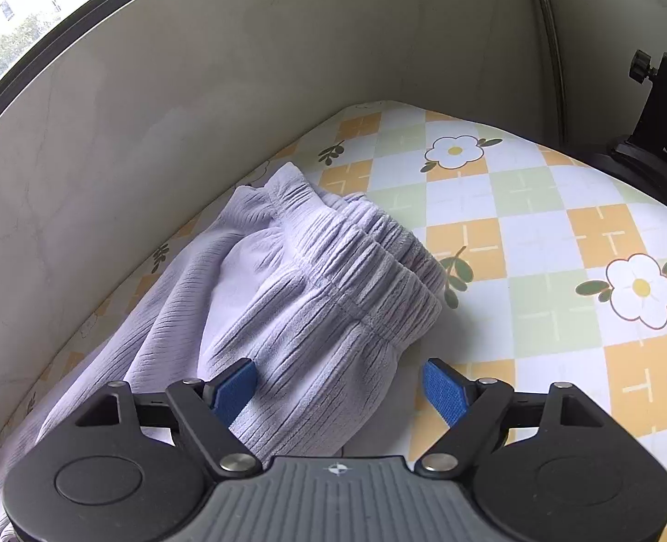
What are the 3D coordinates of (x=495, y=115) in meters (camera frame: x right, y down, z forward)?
(0.329, -0.320, 0.601)

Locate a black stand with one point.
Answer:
[653,127]

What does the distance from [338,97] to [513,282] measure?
34.8cm

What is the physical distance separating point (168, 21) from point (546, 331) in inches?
16.71

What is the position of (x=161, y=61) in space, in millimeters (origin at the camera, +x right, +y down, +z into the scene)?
(-182, -222, 282)

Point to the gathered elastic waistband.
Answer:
(364, 255)

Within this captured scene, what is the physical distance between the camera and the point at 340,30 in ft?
1.198

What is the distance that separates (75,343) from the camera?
13.90 inches

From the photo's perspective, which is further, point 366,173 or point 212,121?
point 212,121

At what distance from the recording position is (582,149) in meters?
0.487

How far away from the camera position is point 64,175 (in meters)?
0.281

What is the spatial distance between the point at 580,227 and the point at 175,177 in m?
0.398

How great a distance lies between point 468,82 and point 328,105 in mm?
294

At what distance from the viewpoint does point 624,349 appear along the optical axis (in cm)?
12.9

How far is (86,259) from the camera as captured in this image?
341 mm

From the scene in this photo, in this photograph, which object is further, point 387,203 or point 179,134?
point 179,134

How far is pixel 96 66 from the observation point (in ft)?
0.800

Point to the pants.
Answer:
[267, 306]

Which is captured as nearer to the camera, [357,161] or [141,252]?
[357,161]

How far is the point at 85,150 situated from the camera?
0.283m
